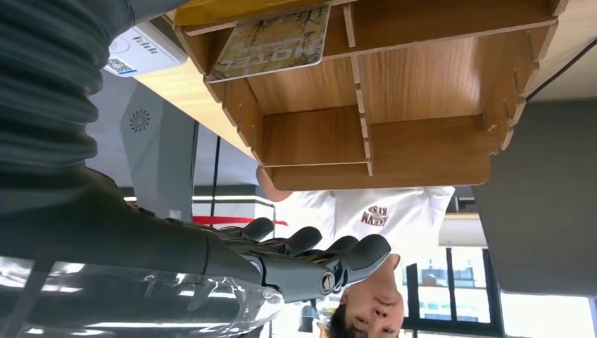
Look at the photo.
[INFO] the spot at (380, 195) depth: 0.962 meters
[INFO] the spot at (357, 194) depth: 0.965 meters
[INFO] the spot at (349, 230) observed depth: 0.952 meters
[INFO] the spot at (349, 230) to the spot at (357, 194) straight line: 0.116 meters
